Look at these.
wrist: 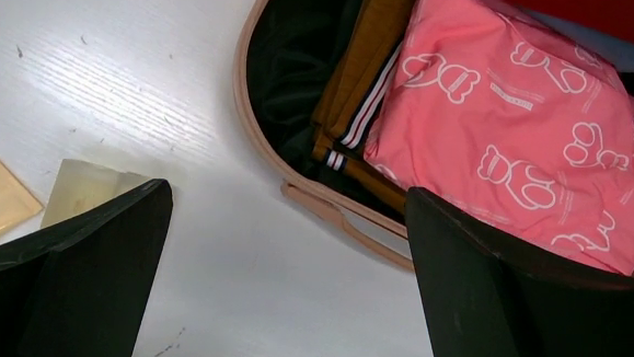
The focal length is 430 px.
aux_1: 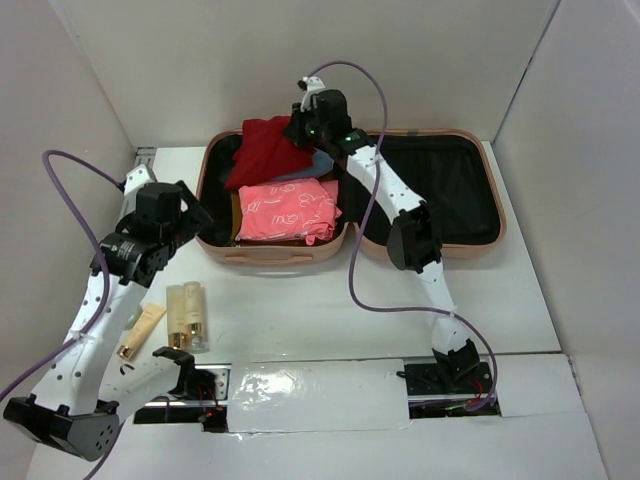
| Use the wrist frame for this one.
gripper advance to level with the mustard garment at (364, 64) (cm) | 20.5 |
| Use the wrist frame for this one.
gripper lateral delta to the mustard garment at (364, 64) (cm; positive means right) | 5.6 |
